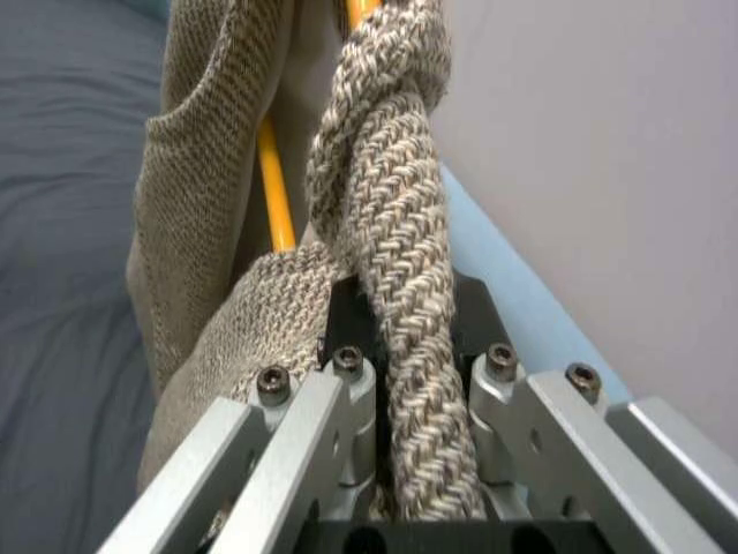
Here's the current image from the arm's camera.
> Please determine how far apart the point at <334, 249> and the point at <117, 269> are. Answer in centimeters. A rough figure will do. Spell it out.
fifty-nine centimetres
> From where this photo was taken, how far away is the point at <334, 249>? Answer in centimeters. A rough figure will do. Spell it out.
thirteen centimetres
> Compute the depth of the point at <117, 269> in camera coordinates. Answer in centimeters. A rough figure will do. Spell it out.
fifty-eight centimetres
